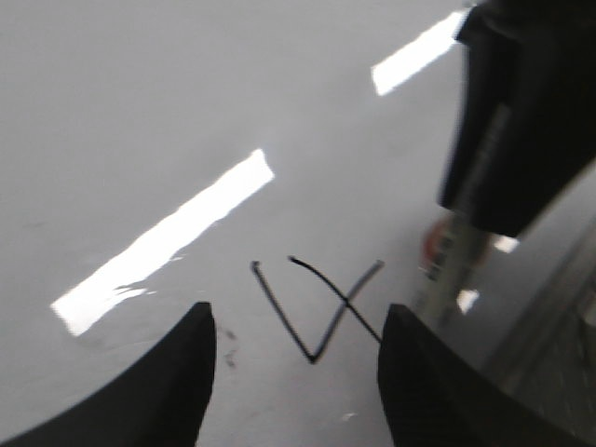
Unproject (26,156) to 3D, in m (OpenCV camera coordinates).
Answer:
(-0.152, -0.027, 0.259)

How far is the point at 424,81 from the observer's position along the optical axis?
35.3cm

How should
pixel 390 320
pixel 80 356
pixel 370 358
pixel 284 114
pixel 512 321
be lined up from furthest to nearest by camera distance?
1. pixel 284 114
2. pixel 512 321
3. pixel 370 358
4. pixel 80 356
5. pixel 390 320

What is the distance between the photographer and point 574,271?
0.914ft

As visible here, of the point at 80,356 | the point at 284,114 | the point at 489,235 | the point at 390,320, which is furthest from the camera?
the point at 284,114

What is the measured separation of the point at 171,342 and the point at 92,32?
294 mm

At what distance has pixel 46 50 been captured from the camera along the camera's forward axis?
0.988 ft

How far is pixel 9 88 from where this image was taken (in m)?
0.28

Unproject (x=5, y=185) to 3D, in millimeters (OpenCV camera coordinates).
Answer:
(-157, -10, 248)

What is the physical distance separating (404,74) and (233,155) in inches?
6.14

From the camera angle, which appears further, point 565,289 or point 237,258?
point 565,289

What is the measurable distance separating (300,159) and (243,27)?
127mm

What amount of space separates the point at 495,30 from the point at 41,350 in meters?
0.23

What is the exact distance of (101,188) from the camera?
10.12 inches

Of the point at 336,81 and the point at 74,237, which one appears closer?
the point at 74,237

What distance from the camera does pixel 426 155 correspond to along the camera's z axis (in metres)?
0.31

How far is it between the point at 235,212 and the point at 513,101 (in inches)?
6.31

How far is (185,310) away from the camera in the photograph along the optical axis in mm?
230

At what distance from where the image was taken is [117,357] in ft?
0.70

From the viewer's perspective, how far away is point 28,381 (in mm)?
203

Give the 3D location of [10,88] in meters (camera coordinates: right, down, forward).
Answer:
(-0.174, -0.070, 0.281)

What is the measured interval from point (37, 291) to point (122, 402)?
0.18m

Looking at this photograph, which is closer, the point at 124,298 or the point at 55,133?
the point at 124,298
